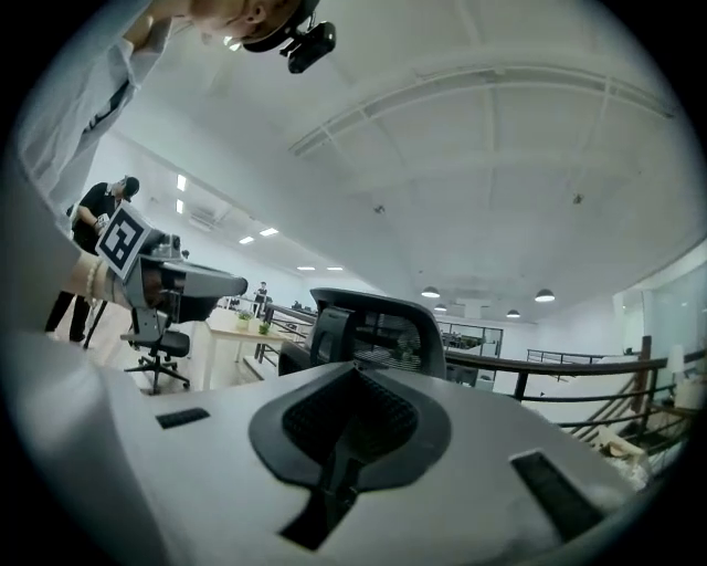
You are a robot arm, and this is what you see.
Of the spot at (x=434, y=231) and the spot at (x=387, y=137), is the latter farther from the camera?
A: No B: Yes

A

Tell me how far into the scene the spot at (x=481, y=170) sits, measured from the camera.
A: 11.8 ft B: 6.2 ft

B

depth from camera for the spot at (x=239, y=159)
A: 5.5 ft B: 2.9 ft C: 1.5 ft

A

Looking at this photo, is the spot at (x=396, y=230) or the spot at (x=309, y=244) farther from where the picture was taken?
A: the spot at (x=396, y=230) B: the spot at (x=309, y=244)

A

the depth at the spot at (x=440, y=238)?
A: 52.2 ft B: 109.5 ft C: 11.8 ft D: 24.8 ft

C

